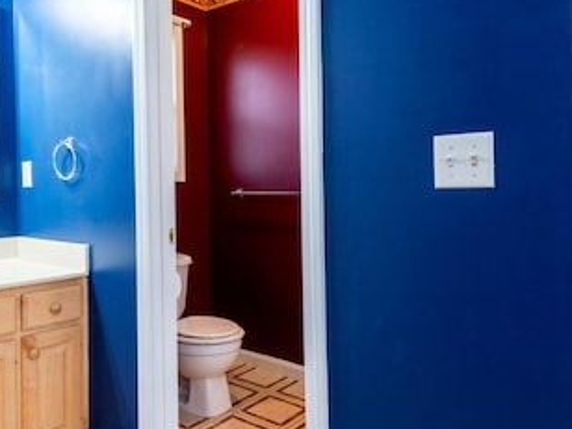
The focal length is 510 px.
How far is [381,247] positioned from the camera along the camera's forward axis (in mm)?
1280

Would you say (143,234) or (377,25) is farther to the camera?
(143,234)

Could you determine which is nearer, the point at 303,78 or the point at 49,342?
the point at 303,78

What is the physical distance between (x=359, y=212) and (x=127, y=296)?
37.7 inches

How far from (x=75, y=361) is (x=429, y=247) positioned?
1.42 metres

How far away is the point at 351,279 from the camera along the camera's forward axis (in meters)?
1.33

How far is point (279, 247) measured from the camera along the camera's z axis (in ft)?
10.0

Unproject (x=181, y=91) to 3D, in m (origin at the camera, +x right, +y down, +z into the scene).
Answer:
(-0.66, -0.77, 3.11)

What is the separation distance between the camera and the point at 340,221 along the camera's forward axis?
1.34 metres

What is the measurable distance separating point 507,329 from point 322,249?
0.45 metres

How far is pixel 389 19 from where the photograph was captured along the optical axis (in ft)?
4.11

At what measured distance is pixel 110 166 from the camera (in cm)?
183

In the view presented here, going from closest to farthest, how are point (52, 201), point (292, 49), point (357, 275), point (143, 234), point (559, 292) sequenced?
point (559, 292)
point (357, 275)
point (143, 234)
point (52, 201)
point (292, 49)

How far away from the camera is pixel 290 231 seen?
9.89 feet

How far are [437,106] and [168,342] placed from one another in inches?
46.5

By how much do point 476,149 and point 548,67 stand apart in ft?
0.65

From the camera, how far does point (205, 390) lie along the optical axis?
2.49 metres

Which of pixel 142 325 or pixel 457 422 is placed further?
pixel 142 325

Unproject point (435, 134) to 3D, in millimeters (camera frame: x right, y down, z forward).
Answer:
(326, -180, 1202)

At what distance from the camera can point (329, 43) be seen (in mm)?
1337

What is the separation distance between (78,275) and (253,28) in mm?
1940

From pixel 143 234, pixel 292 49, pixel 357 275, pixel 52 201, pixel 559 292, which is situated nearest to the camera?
pixel 559 292

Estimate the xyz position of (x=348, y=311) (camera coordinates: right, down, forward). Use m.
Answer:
(0.15, 0.24, 1.34)
